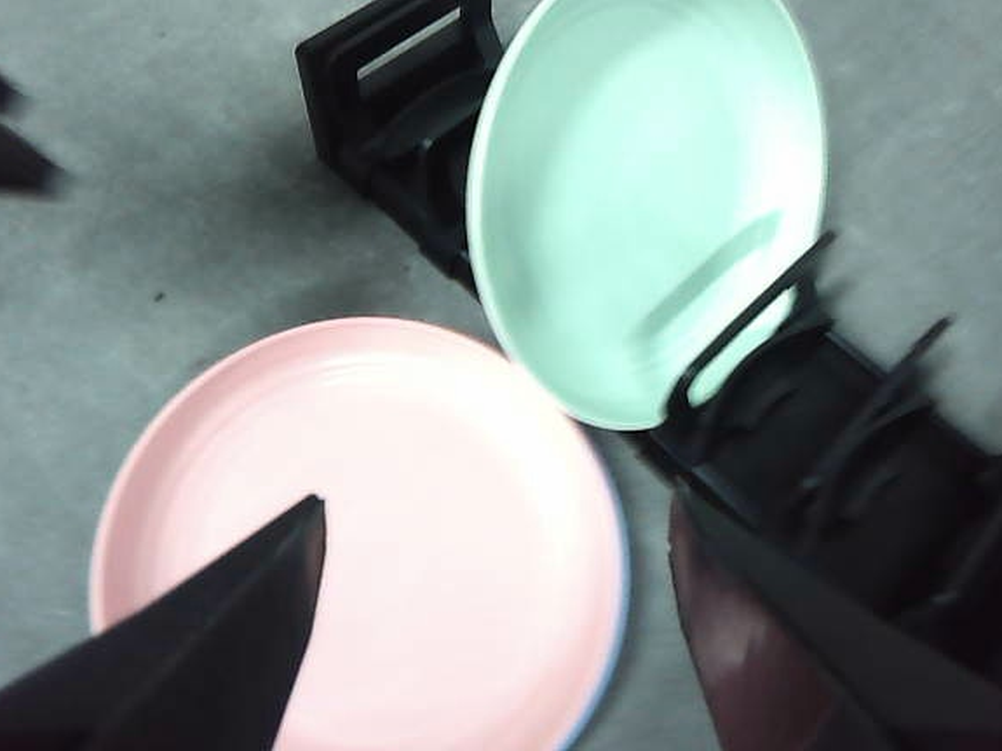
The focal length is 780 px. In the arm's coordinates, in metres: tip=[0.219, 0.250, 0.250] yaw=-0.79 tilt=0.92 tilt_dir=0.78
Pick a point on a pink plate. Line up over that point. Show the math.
Pink plate: at (361, 523)
Where the gripper would land: (494, 694)
Offset right in the image ≈ -0.058 m
Offset up in the image ≈ 0.065 m
Image right, in the arm's axes = (cos(yaw), sin(yaw)) = (cos(-0.79), sin(-0.79)) = (0.704, -0.710)
Image up, in the arm's axes = (-sin(yaw), cos(yaw)) = (0.710, 0.704)
Move = offset right * image right + offset up * image up = -0.058 * (0.704, -0.710) + 0.065 * (0.710, 0.704) = (0.005, 0.087) m
Target = tip + move = (0.219, 0.250) + (0.005, 0.087) = (0.224, 0.337) m
Length of the move = sqrt(0.005^2 + 0.087^2) = 0.087 m
Lined up before moving (within 0.02 m)? 0.087 >= 0.02, so no
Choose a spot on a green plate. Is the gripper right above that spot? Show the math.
Green plate: at (649, 178)
Where the gripper would land: (494, 694)
Offset right in the image ≈ 0.067 m
Offset up in the image ≈ 0.201 m
Image right, in the arm's axes = (cos(yaw), sin(yaw)) = (cos(-0.79), sin(-0.79)) = (0.704, -0.710)
Image up, in the arm's axes = (-sin(yaw), cos(yaw)) = (0.710, 0.704)
Move = offset right * image right + offset up * image up = 0.067 * (0.704, -0.710) + 0.201 * (0.710, 0.704) = (0.190, 0.094) m
Target = tip + move = (0.219, 0.250) + (0.190, 0.094) = (0.409, 0.344) m
Length of the move = sqrt(0.190^2 + 0.094^2) = 0.212 m
Lined up (within 0.02 m)? 0.212 >= 0.02, so no
